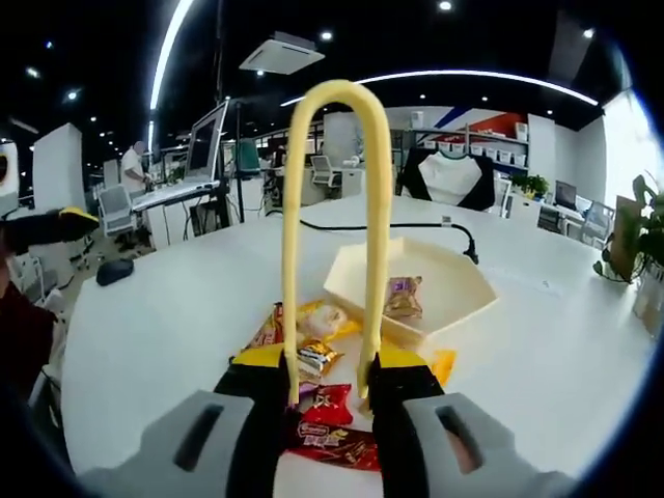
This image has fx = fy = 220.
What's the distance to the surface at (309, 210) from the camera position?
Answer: 69 cm
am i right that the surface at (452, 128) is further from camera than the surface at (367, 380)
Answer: yes
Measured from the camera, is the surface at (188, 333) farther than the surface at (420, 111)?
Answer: no
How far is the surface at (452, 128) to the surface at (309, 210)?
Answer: 493 cm
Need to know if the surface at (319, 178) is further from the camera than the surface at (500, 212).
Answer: yes
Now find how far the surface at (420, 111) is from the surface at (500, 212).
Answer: 386 cm
